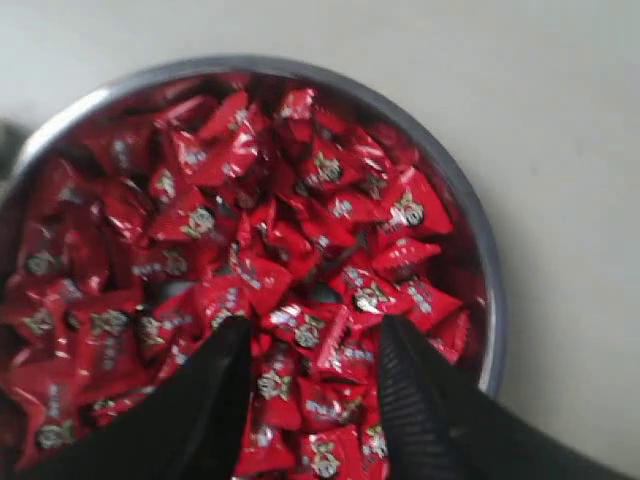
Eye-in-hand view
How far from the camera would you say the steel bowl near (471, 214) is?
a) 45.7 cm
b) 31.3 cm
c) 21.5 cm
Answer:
c
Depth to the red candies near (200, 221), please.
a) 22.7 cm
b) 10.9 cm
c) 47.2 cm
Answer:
a
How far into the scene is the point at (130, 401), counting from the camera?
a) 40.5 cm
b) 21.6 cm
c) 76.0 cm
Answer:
b
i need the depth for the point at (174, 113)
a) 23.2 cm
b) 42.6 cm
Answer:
a
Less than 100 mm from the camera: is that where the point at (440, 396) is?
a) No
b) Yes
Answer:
b
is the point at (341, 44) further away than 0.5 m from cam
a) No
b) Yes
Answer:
a
